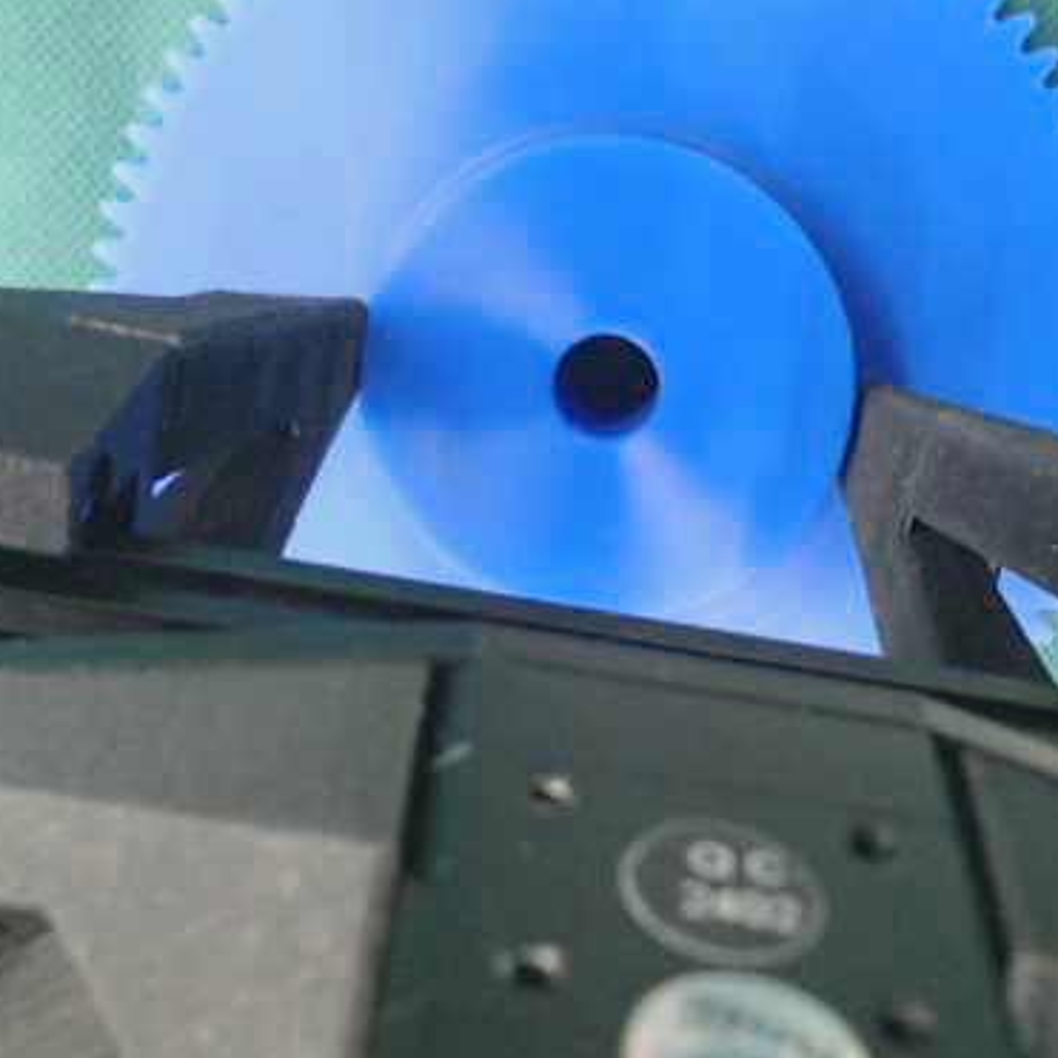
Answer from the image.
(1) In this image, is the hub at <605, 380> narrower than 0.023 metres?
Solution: yes
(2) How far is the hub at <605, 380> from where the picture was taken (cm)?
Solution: 19.1 centimetres
